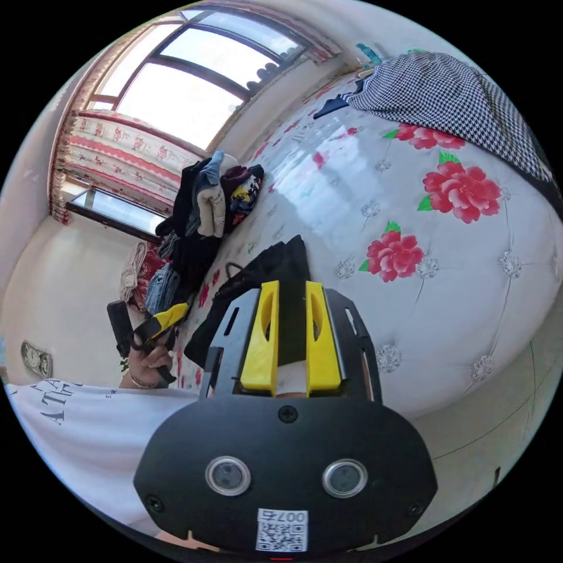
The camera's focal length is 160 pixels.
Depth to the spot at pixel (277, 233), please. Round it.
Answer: About 16 in.
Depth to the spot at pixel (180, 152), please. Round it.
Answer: About 42 in.
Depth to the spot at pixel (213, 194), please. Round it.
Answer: About 20 in.
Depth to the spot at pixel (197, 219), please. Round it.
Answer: About 24 in.
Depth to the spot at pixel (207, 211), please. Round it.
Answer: About 23 in.
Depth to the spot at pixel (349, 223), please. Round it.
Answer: About 10 in.
